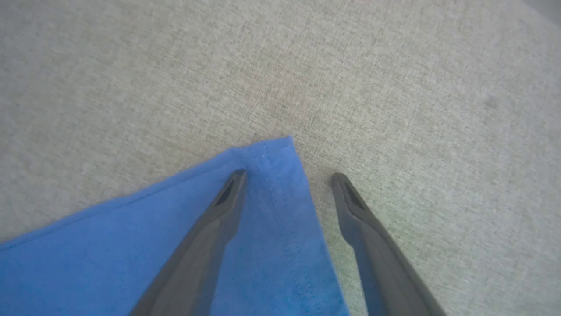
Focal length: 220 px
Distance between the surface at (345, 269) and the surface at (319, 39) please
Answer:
117 millimetres.
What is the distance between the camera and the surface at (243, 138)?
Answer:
106 millimetres.
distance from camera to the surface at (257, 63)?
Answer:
107 millimetres.
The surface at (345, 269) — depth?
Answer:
108 millimetres.
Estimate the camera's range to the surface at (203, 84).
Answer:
105 millimetres.
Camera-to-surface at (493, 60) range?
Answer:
115 millimetres.
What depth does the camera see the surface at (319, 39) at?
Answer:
109 millimetres.
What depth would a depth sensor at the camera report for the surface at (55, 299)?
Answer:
98 millimetres.
